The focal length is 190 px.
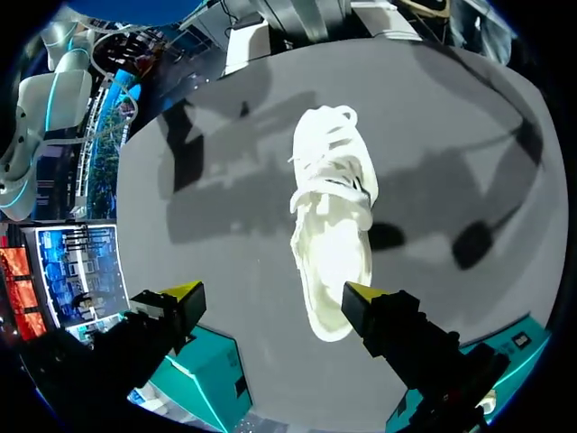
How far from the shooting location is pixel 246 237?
0.330 meters

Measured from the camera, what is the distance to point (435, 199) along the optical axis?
21.3cm

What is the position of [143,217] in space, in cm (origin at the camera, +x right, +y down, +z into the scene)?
(-42.8, 0.6, 47.7)

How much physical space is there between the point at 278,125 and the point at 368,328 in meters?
0.316

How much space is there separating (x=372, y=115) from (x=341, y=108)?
2.05 inches

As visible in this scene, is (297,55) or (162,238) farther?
(162,238)

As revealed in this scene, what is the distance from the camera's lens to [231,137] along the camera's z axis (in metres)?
0.340

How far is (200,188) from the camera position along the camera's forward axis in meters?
0.372

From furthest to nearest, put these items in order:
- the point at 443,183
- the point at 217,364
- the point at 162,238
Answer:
the point at 162,238
the point at 217,364
the point at 443,183

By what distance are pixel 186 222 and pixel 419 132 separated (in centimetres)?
48.4

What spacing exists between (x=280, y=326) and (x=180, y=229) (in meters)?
0.304

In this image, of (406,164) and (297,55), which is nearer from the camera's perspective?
(406,164)

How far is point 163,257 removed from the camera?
43.6 centimetres

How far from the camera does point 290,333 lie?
11.88 inches

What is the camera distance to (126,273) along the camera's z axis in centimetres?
57.0

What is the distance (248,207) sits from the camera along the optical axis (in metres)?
0.328

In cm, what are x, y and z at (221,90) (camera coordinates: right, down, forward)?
(-14.1, -28.8, 35.4)

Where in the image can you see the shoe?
(332, 230)
